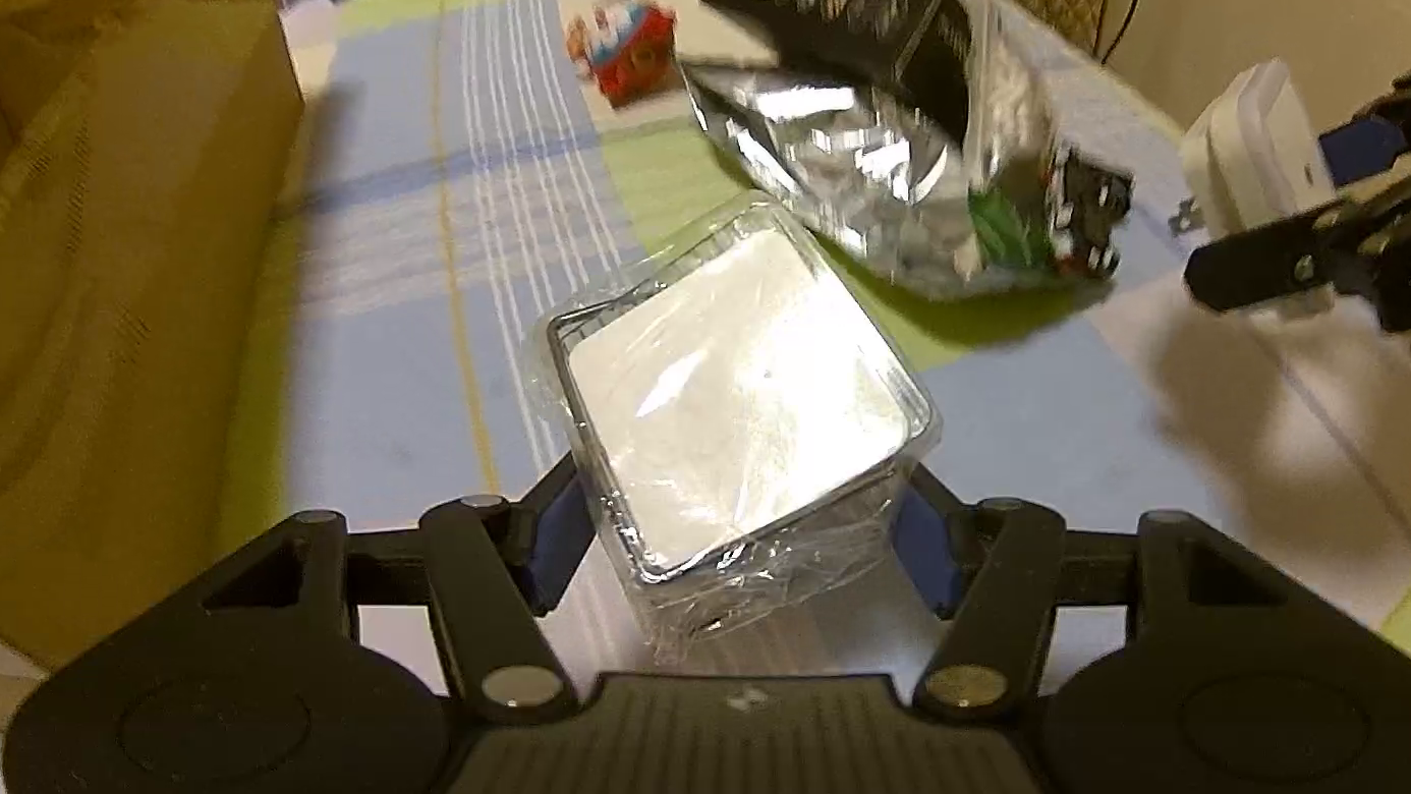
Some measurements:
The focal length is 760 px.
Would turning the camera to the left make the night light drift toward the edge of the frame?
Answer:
yes
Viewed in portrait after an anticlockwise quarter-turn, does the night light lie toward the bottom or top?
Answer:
top
